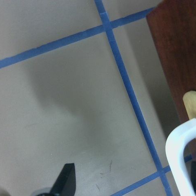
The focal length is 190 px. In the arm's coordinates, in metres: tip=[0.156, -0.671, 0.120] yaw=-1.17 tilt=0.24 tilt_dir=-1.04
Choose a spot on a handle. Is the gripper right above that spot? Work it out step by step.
Handle: pixel (180, 157)
Going straight down, the gripper lands at: (106, 131)
Offset right in the image ~ 0.024 m
Offset up in the image ~ 0.019 m, ignoring height (the point only appears below the landing spot because of the viewpoint)
Image right, in the arm's axes = (cos(yaw), sin(yaw)) = (cos(-1.17), sin(-1.17)) = (0.390, -0.921)
Image up, in the arm's axes = (-sin(yaw), cos(yaw)) = (0.921, 0.390)
Move = offset right * image right + offset up * image up = 0.024 * (0.390, -0.921) + 0.019 * (0.921, 0.390) = (0.027, -0.015) m
Target = tip + move = (0.156, -0.671) + (0.027, -0.015) = (0.183, -0.686) m
Distance to move = sqrt(0.027**2 + (-0.015)**2) = 0.031 m
Lined up (within 0.02 m)? 0.031 >= 0.02, so no
